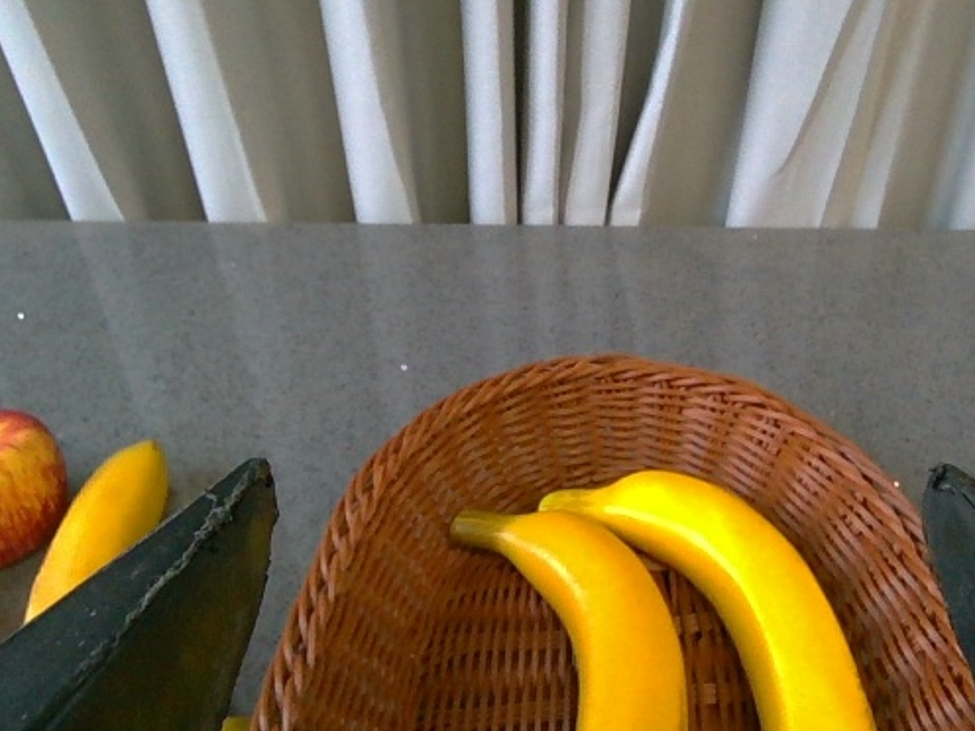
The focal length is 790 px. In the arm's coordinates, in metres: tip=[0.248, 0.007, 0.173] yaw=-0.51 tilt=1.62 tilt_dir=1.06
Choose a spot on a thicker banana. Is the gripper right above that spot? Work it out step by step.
Thicker banana: pixel (116, 507)
Going straight down, the gripper lands: below the picture
Gap right in the picture ~ -0.207 m
Gap up in the picture ~ 0.200 m
Picture right, in the arm's axes = (cos(yaw), sin(yaw)) = (cos(-0.51), sin(-0.51)) = (0.873, -0.488)
Picture up, in the arm's axes = (-sin(yaw), cos(yaw)) = (0.488, 0.873)
Move = gap right * picture right + gap up * picture up = -0.207 * (0.873, -0.488) + 0.200 * (0.488, 0.873) = (-0.083, 0.276) m
Target = tip + move = (0.248, 0.007) + (-0.083, 0.276) = (0.165, 0.283) m
Length of the move = sqrt((-0.083)**2 + 0.276**2) = 0.288 m
Lined up (within 0.02 m)? 0.288 >= 0.02, so no
